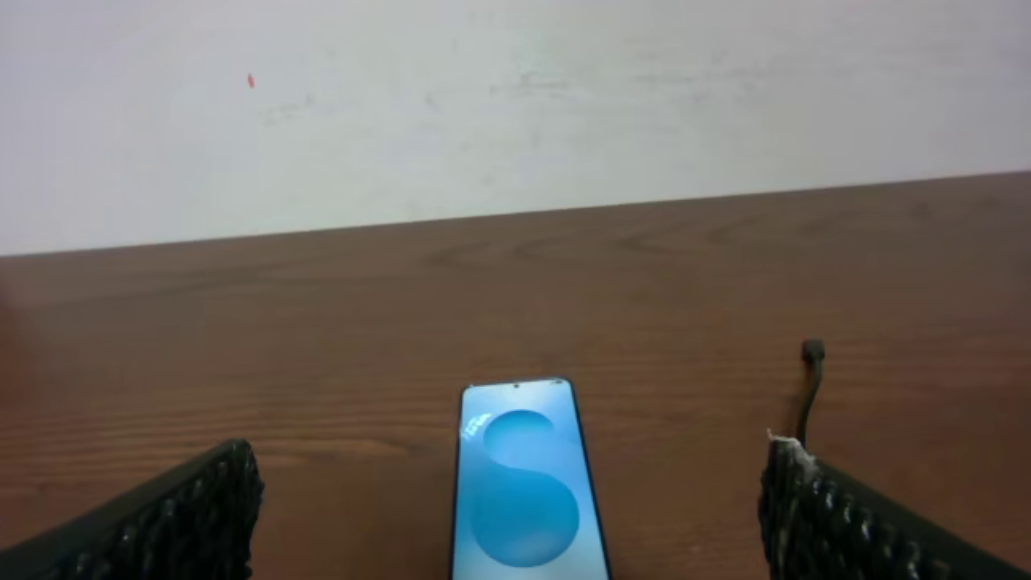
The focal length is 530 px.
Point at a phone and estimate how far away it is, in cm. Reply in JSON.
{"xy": [527, 537], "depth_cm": 25.6}
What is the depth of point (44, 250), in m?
0.588
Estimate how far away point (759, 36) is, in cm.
54.7
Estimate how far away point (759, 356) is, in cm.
37.6
